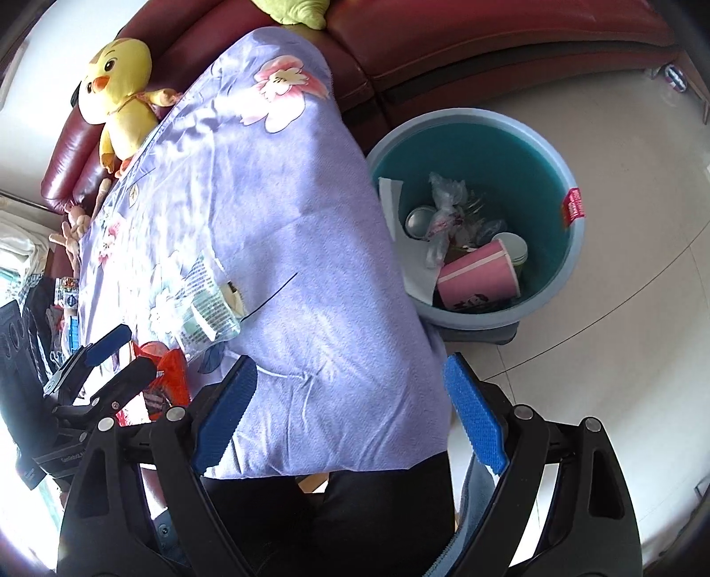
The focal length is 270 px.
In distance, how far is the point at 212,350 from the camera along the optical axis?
22.8 cm

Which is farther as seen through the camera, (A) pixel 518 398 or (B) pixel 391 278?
(A) pixel 518 398

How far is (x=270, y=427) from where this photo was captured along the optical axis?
186mm

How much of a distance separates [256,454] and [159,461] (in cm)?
17.1

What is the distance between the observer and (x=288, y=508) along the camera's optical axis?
0.880 ft

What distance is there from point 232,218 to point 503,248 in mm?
275

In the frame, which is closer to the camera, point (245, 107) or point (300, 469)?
point (300, 469)

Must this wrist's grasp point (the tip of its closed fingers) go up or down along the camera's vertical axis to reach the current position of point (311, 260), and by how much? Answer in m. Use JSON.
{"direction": "up", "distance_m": 0.056}

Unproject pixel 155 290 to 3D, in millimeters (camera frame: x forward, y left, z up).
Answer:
(301, 265, -6)

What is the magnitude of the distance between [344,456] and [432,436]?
6.3 centimetres

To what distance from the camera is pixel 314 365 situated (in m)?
0.186

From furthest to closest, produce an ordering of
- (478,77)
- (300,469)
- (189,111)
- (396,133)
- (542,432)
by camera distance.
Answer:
(478,77) > (189,111) > (396,133) > (300,469) > (542,432)

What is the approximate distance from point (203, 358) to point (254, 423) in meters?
0.087

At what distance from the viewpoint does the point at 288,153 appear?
0.754ft

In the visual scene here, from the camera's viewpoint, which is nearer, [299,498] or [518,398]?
[299,498]

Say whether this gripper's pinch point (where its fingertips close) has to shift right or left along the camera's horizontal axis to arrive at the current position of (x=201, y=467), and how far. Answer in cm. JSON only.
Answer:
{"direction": "left", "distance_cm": 4.3}

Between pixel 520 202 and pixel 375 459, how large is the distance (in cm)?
33.7

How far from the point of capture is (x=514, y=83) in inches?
18.45

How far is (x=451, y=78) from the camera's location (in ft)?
1.491

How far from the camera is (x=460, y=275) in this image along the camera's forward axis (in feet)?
0.897

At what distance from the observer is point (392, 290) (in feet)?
0.576

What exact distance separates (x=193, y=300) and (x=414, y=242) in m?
0.256

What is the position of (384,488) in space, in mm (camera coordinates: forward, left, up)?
(204, -32, -191)

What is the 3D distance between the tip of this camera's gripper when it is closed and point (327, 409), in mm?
66

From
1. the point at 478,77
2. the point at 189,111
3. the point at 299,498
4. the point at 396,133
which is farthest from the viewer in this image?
the point at 478,77

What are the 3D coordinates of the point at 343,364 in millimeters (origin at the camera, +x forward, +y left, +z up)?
(177, 5, -52)

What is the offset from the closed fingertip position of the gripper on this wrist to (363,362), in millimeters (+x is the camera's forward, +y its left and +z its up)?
(42, -7, -12)
